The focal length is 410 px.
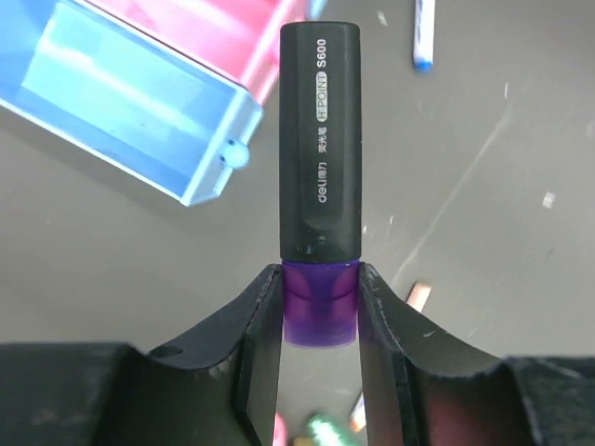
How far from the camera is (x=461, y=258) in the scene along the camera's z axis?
1.018ft

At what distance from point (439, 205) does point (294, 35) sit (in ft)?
0.73

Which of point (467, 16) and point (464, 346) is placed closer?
point (464, 346)

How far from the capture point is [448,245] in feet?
1.02

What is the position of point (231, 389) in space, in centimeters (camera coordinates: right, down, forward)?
(-1.1, 2.7, 6.7)

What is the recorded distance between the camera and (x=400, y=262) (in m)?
0.31

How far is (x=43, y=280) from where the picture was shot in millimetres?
320

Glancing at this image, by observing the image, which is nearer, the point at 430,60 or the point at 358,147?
the point at 358,147

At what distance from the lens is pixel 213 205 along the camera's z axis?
312 millimetres

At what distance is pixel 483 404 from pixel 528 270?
0.32 m

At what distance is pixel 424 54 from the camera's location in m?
0.29

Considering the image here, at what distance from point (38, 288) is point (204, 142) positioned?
171mm

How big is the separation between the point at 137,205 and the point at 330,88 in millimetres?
235

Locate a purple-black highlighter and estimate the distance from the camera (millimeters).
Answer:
(320, 137), 122 millimeters

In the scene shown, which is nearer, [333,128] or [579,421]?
[579,421]

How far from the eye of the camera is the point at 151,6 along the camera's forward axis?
29.7cm

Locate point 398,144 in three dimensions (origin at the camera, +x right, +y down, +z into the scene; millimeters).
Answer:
(76, -59, 305)

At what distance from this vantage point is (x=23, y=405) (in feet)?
0.11
